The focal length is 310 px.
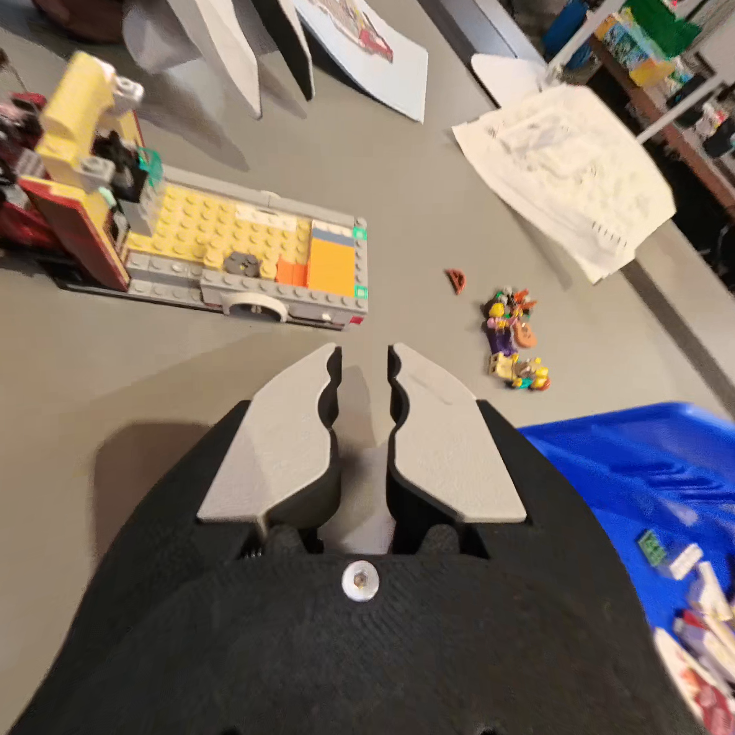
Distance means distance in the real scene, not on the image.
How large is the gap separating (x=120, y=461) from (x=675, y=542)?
1.099 ft

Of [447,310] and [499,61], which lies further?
[499,61]

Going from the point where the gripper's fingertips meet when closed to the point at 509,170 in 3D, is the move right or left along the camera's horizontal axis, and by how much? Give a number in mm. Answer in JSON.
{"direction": "right", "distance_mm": 135}

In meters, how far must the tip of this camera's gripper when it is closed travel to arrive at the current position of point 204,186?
0.118

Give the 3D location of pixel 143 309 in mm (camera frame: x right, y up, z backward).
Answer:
(-109, 28, -151)

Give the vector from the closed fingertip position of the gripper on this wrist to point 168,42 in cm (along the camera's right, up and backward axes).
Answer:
(-9.6, 14.9, -0.5)

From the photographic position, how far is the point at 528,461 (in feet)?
0.246

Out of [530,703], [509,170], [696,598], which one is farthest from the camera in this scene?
[509,170]

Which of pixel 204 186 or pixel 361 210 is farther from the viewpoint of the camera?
pixel 361 210

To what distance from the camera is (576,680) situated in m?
0.040

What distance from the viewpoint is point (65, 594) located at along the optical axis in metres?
0.109

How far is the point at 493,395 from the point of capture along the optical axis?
207 millimetres

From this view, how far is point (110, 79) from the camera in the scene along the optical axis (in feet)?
0.356

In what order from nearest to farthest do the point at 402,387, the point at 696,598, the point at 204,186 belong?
the point at 402,387 < the point at 204,186 < the point at 696,598

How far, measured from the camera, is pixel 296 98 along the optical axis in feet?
0.786

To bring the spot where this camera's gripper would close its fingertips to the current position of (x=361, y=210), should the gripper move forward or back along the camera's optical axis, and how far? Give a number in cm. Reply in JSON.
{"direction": "forward", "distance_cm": 7.9}

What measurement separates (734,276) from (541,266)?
157.4 centimetres

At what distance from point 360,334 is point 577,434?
0.392 feet

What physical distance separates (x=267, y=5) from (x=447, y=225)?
173mm

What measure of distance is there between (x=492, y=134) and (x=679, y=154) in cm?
145.4

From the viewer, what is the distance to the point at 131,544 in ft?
0.192

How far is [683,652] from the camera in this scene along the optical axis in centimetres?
17.7

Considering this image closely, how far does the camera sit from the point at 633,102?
1192 mm

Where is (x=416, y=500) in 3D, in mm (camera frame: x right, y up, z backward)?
(11, -29, -68)

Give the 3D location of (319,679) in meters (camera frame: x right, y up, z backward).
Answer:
(-0.006, -0.041, -0.040)

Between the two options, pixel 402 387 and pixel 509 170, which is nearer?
pixel 402 387
